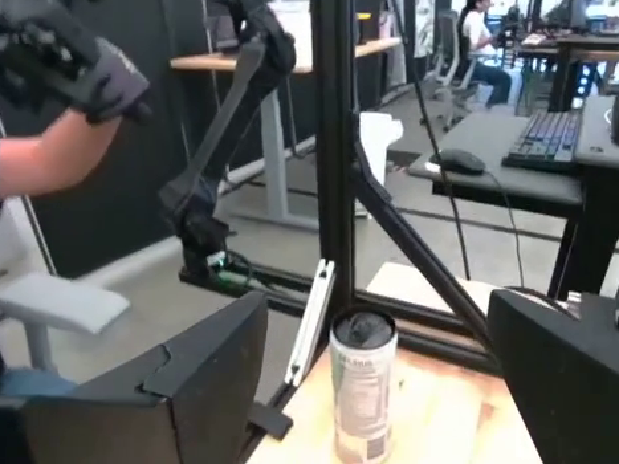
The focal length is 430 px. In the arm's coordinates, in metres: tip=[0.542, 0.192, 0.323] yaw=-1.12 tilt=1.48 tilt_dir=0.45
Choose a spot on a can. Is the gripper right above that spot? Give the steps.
Can: at (363, 387)
Spot straight below the gripper: below the picture
Error right in the picture: about 0.006 m
Error up in the picture: about 0.173 m
Picture right, in the arm's axes = (cos(yaw), sin(yaw)) = (cos(-1.12), sin(-1.12)) = (0.436, -0.900)
Picture up, in the arm's axes = (-sin(yaw), cos(yaw)) = (0.900, 0.436)
Move = error right * picture right + error up * picture up = 0.006 * (0.436, -0.900) + 0.173 * (0.900, 0.436) = (0.158, 0.070) m
Goal = tip + move = (0.542, 0.192) + (0.158, 0.070) = (0.700, 0.262) m
Length of the move = sqrt(0.158^2 + 0.070^2) = 0.173 m
Lined up (within 0.02 m)? 0.173 >= 0.02, so no
